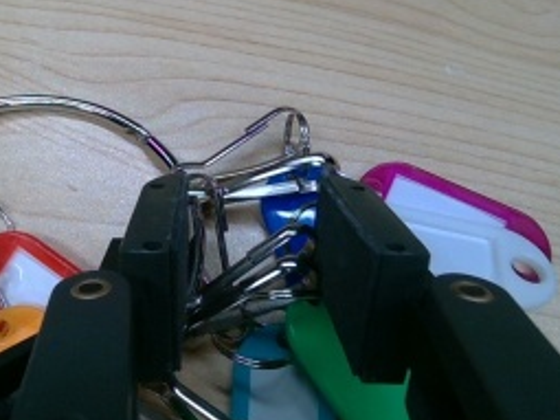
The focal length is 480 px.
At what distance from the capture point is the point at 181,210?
3.31 inches

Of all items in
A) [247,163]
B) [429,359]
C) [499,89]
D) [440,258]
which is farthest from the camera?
[499,89]

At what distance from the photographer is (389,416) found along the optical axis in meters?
0.086

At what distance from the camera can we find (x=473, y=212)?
0.415 feet

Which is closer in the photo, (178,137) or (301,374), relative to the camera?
(301,374)

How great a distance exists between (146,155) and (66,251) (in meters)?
0.033

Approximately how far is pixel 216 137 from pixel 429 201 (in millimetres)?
57

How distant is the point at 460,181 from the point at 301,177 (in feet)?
0.157

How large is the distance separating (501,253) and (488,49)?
7.0 centimetres

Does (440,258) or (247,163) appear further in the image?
(247,163)

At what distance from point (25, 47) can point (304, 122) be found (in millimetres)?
86

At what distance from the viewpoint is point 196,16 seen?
14.5 centimetres

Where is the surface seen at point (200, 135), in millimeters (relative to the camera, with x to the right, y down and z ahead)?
(-22, -21, 129)

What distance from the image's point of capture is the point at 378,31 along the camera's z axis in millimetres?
152

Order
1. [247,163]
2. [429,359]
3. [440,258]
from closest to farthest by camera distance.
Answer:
[429,359] → [440,258] → [247,163]

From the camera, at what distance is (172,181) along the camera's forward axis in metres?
0.092

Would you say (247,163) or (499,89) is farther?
(499,89)

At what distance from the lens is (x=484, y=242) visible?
119 mm

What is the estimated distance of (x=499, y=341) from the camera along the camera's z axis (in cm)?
6.0

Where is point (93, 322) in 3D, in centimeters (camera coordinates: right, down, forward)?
(-2.4, 1.4, 5.8)

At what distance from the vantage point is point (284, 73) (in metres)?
0.141

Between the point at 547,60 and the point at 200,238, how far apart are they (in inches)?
4.84

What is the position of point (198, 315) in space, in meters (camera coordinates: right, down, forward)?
(-0.017, 0.022, 0.100)
